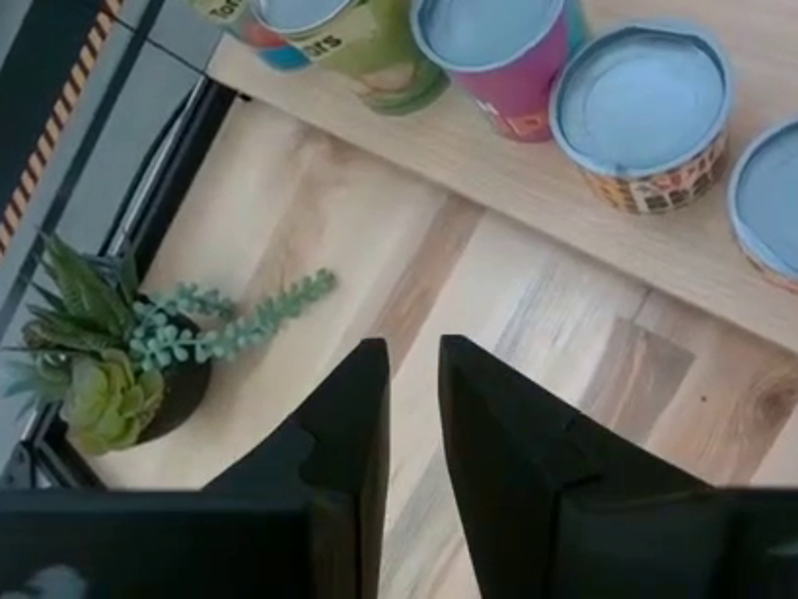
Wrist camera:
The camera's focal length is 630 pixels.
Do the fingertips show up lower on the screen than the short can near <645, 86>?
yes
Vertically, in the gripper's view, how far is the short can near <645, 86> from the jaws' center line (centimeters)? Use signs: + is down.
-3.4
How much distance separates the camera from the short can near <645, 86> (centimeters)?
24.2
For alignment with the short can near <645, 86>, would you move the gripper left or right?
right
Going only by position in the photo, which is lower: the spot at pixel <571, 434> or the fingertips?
the spot at pixel <571, 434>
